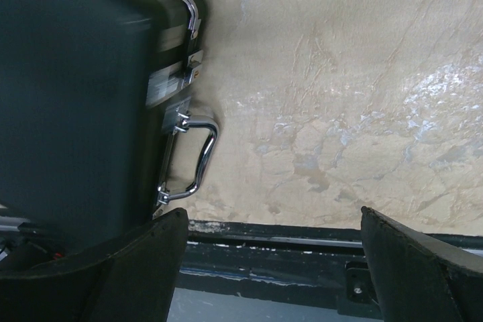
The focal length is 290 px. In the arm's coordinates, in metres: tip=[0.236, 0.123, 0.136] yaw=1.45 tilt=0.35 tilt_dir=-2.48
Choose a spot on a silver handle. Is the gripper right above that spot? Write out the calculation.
Silver handle: at (191, 122)
Where the gripper would land: (311, 117)
Offset right in the picture ≈ -0.099 m
Offset up in the picture ≈ -0.003 m
Picture right, in the arm's axes = (cos(yaw), sin(yaw)) = (cos(1.45), sin(1.45)) = (0.121, 0.993)
Picture up, in the arm's axes = (-sin(yaw), cos(yaw)) = (-0.993, 0.121)
Move = offset right × picture right + offset up × picture up = -0.099 × (0.121, 0.993) + (-0.003) × (-0.993, 0.121) = (-0.009, -0.099) m
Target = tip + move = (0.236, 0.123) + (-0.009, -0.099) = (0.227, 0.024) m
Length of the move = √((-0.009)² + (-0.099)²) = 0.099 m
Lined up (within 0.02 m)? 0.099 ≥ 0.02, so no
